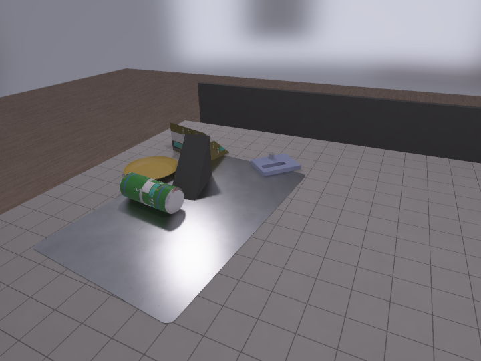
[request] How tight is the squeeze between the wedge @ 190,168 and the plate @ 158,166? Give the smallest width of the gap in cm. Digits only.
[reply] 2.5
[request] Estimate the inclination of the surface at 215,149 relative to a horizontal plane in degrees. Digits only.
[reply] 90
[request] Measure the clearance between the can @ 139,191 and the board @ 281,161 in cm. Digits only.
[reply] 20.8
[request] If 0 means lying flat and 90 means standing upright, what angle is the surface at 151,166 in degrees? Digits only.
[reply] 1
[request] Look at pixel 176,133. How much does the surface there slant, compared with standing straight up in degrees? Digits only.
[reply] 0
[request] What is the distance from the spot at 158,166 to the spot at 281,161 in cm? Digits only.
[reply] 30.8
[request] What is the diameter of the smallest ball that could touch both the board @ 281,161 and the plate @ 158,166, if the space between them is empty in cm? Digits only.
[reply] 17.8
